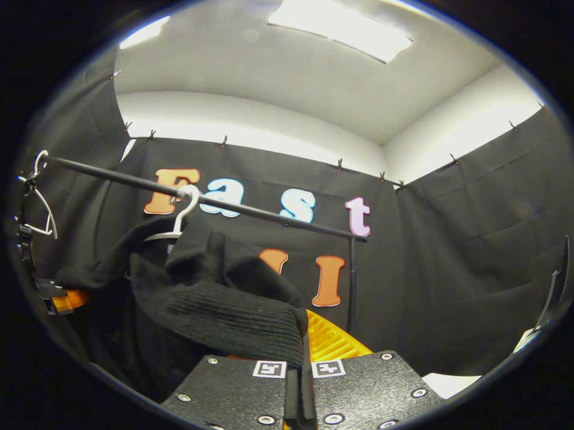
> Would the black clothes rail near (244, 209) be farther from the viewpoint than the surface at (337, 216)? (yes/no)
no
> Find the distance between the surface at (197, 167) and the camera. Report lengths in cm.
The distance from the camera to the surface at (197, 167) is 104 centimeters.
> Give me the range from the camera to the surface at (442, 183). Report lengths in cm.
Seen from the camera, the surface at (442, 183) lies at a depth of 101 centimeters.
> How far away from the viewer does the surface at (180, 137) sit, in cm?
From where the picture was taken, the surface at (180, 137) is about 113 centimeters away.
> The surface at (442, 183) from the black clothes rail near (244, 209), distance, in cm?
As the crow flies, the surface at (442, 183) to the black clothes rail near (244, 209) is 137 centimeters.
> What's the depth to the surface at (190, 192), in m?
The surface at (190, 192) sits 0.30 meters from the camera.
